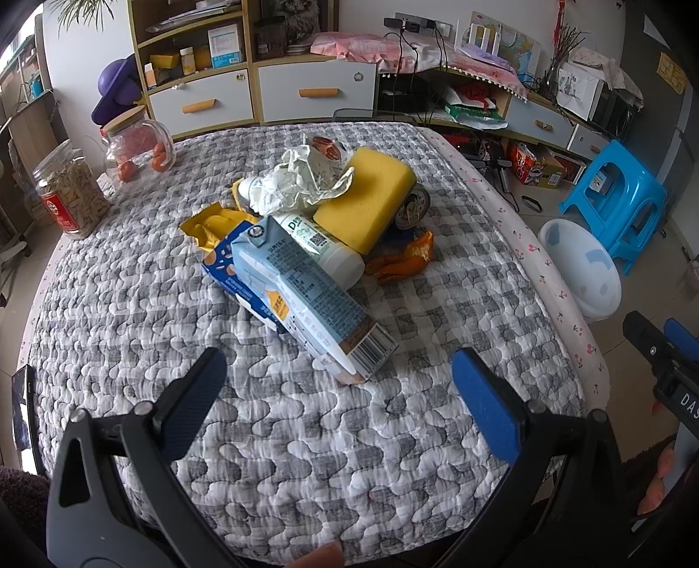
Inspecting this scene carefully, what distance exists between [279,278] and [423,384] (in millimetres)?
130

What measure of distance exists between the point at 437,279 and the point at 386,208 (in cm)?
8.6

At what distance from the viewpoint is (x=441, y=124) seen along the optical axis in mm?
811

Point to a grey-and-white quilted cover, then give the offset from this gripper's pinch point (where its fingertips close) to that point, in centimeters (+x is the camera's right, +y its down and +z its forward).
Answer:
(306, 437), offset (-2.2, 7.7, 3.0)

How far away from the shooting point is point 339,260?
215mm

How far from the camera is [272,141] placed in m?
0.41

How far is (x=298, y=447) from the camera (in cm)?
15.5

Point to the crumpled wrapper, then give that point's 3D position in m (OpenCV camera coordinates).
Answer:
(302, 179), at (-0.029, -0.077, 0.205)

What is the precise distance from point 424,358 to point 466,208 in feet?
0.70

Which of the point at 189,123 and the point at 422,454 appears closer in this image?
the point at 422,454

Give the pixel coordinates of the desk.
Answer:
(306, 459)

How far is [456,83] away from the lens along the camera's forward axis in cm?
79.2

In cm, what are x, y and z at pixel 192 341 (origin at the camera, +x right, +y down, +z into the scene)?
(-12.1, 5.5, 19.6)

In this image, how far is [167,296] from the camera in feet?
0.73

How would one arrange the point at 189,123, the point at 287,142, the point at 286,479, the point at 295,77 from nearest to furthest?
1. the point at 286,479
2. the point at 287,142
3. the point at 295,77
4. the point at 189,123

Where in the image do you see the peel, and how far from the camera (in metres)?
(406, 260), 0.239 metres

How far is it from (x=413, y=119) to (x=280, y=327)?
895 millimetres

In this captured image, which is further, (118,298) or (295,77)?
(295,77)

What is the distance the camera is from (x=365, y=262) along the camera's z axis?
239 millimetres

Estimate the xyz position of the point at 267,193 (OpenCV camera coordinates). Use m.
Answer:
(-0.065, -0.075, 0.232)

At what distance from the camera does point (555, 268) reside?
0.26 metres

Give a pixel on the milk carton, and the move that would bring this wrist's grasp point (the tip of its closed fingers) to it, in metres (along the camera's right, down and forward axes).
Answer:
(297, 288), offset (-0.022, -0.027, 0.019)

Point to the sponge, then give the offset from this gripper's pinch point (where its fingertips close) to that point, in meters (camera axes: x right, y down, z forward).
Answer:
[371, 196], offset (0.028, -0.099, 0.082)
